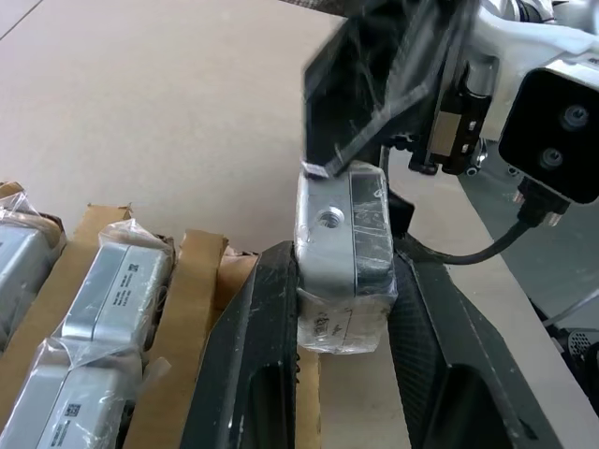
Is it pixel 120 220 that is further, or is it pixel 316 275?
pixel 120 220

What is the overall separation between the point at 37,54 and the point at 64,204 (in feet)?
0.535

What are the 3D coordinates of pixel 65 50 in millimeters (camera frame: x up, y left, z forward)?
(141, 190, 293)

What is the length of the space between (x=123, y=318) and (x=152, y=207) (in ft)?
0.353

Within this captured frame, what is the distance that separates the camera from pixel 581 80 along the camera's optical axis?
0.371 feet

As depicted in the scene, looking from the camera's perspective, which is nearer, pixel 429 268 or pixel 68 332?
pixel 429 268

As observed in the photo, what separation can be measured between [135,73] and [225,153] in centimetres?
11.5

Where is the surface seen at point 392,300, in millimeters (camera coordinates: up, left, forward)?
(-16, -19, 79)

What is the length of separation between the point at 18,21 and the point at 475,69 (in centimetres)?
36.4

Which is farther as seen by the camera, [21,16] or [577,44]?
[21,16]

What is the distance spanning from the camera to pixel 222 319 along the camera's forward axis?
0.067m

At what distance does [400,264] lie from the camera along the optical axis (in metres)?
0.082

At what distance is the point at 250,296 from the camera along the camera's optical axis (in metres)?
0.072

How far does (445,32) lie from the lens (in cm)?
10.1

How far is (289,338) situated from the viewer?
0.063 metres

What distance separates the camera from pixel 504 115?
134 mm

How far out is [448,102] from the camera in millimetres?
124

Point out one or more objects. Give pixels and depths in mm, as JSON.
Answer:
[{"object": "wrapped silver cam", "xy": [342, 253], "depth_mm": 81}]
